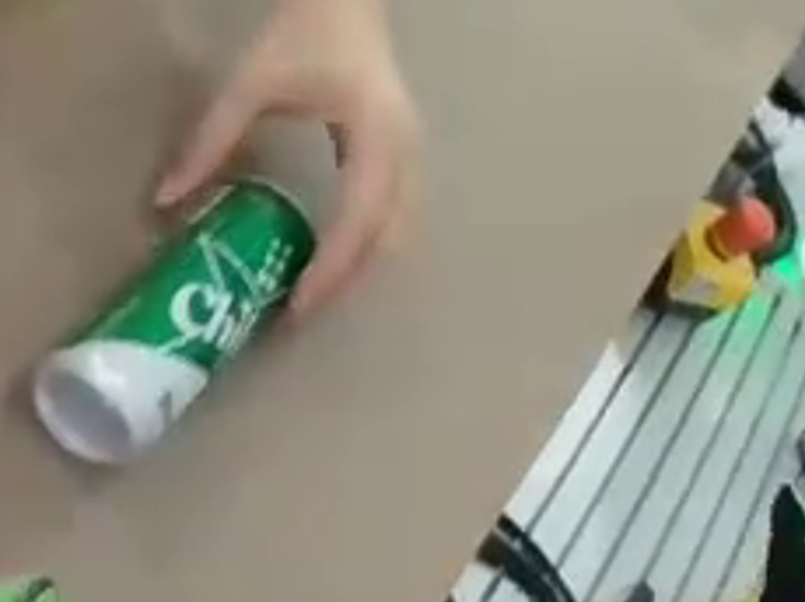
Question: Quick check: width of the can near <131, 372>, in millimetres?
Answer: The can near <131, 372> has a width of 45mm.

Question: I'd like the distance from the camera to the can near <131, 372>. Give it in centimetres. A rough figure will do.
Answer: Seen from the camera, the can near <131, 372> lies at a depth of 45cm.

